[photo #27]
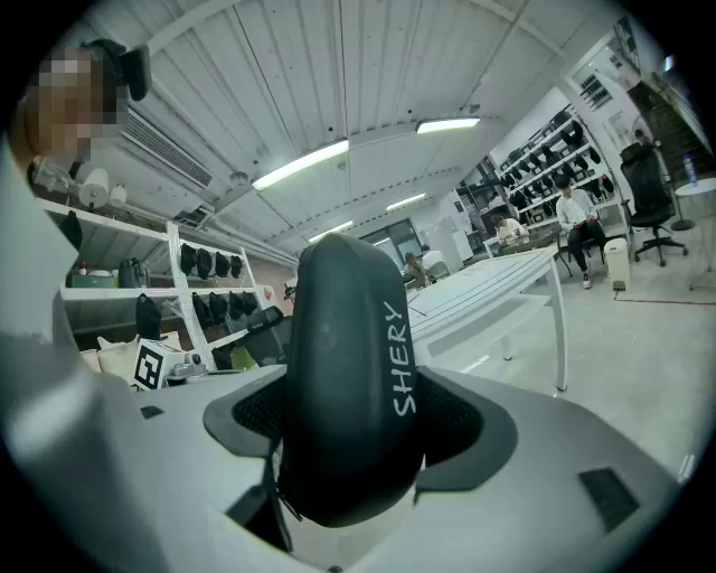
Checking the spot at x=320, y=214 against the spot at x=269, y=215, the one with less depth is the spot at x=269, y=215.
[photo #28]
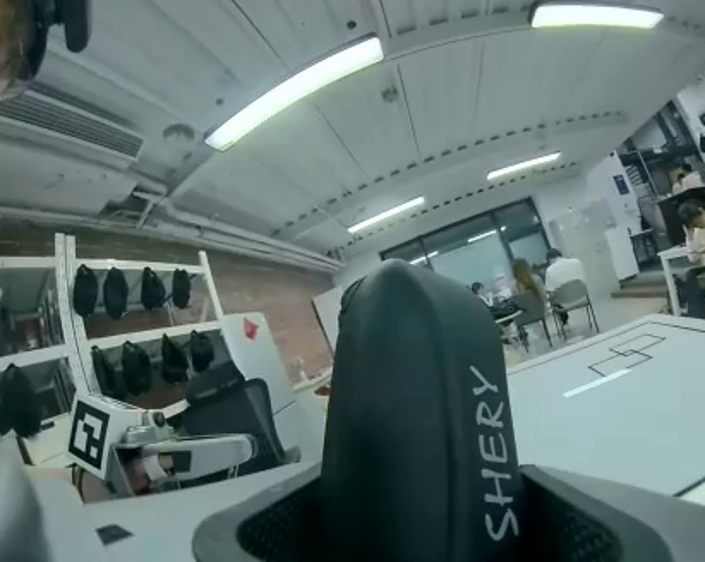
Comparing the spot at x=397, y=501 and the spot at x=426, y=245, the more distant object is the spot at x=426, y=245.
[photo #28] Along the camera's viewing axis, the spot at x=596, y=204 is 11.6ft out.
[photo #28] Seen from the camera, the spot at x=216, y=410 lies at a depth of 4.2ft.
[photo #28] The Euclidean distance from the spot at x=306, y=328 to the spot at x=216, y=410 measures 8.9ft.
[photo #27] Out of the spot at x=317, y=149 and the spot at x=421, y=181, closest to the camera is the spot at x=317, y=149.
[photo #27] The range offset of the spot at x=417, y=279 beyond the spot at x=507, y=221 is 5.1ft.
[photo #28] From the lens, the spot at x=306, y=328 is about 13.1ft away.
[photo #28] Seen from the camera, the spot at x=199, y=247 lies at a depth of 9.4ft.
